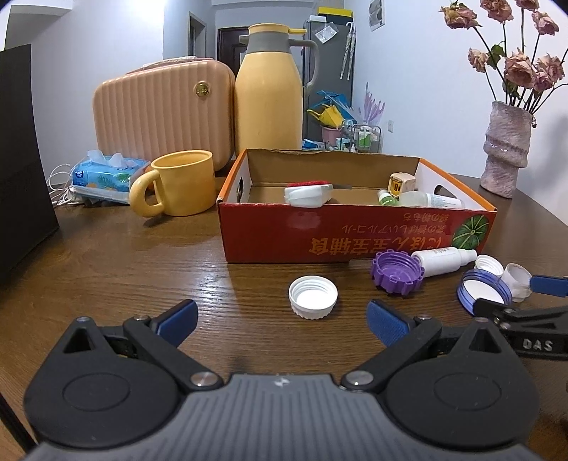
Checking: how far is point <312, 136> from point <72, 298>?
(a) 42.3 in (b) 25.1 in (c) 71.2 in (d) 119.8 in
(d) 119.8 in
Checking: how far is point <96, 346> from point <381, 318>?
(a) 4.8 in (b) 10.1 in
(a) 4.8 in
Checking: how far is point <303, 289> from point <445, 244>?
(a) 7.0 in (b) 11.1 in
(a) 7.0 in
